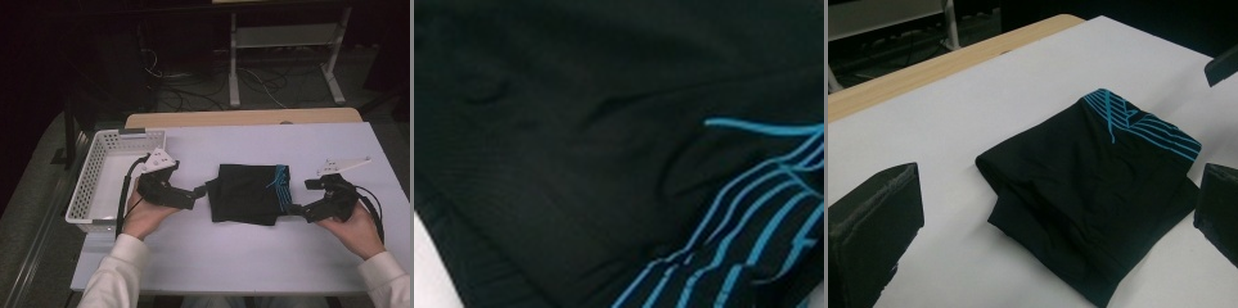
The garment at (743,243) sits 15.6 centimeters from the camera.
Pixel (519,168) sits 19.9 centimeters from the camera.
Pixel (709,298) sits 14.8 centimeters from the camera.
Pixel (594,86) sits 22.4 centimeters from the camera.
